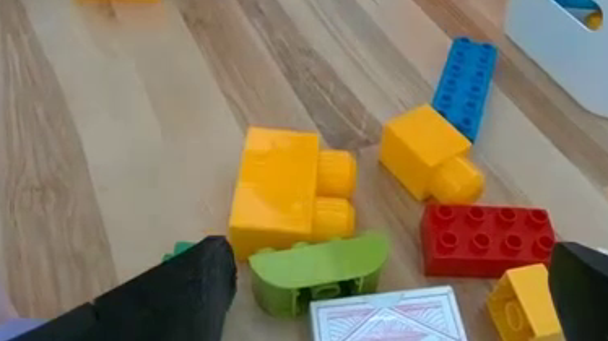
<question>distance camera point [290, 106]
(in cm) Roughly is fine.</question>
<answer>34 cm</answer>
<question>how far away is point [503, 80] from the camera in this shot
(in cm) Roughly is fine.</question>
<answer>36 cm</answer>
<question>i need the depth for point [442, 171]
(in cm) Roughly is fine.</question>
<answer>27 cm</answer>
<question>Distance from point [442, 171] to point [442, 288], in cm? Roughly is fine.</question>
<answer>7 cm</answer>
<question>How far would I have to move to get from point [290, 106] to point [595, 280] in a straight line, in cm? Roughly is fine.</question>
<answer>27 cm</answer>
